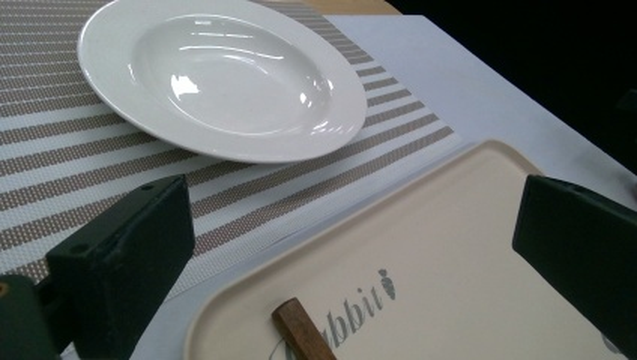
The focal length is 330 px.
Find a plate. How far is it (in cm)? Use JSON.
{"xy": [218, 74], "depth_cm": 28.1}
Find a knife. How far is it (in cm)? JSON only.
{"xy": [301, 330], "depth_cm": 16.3}
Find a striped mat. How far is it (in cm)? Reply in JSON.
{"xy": [68, 186], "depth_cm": 18.2}
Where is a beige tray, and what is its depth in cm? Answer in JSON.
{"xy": [451, 248], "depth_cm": 25.0}
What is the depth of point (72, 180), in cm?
18.5
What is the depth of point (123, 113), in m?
0.18
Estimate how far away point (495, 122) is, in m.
0.42
